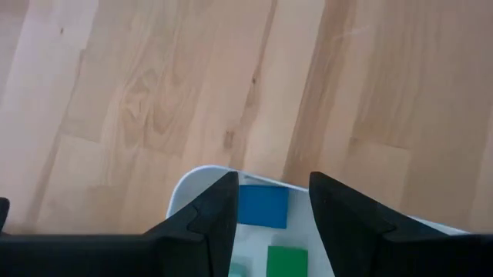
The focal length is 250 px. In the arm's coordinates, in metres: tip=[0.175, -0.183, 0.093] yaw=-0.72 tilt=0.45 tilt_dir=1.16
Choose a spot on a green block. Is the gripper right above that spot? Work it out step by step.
Green block: pixel (286, 258)
Spot straight below the gripper: (278, 172)
Error right in the picture ≈ 0.006 m
Error up in the picture ≈ -0.071 m
Picture right, in the arm's axes = (cos(yaw), sin(yaw)) = (cos(-0.72), sin(-0.72)) = (0.752, -0.659)
Picture up, in the arm's axes = (-sin(yaw), cos(yaw)) = (0.659, 0.752)
Move = error right * picture right + error up * picture up = 0.006 * (0.752, -0.659) + (-0.071) * (0.659, 0.752) = (-0.042, -0.057) m
New position = tip + move = (0.175, -0.183) + (-0.042, -0.057) = (0.133, -0.240) m
Length of the move = sqrt((-0.042)^2 + (-0.057)^2) = 0.071 m
Lined up (within 0.02 m)? 0.071 >= 0.02, so no
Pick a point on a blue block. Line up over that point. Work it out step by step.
Blue block: pixel (263, 207)
Spot straight below the gripper: (278, 172)
Error right in the picture ≈ -0.012 m
Error up in the picture ≈ -0.026 m
Picture right, in the arm's axes = (cos(yaw), sin(yaw)) = (cos(-0.72), sin(-0.72)) = (0.752, -0.659)
Picture up, in the arm's axes = (-sin(yaw), cos(yaw)) = (0.659, 0.752)
Move = error right * picture right + error up * picture up = -0.012 * (0.752, -0.659) + (-0.026) * (0.659, 0.752) = (-0.026, -0.012) m
New position = tip + move = (0.175, -0.183) + (-0.026, -0.012) = (0.149, -0.195) m
Length of the move = sqrt((-0.026)^2 + (-0.012)^2) = 0.029 m
Lined up already (within 0.02 m)? 0.029 >= 0.02, so no
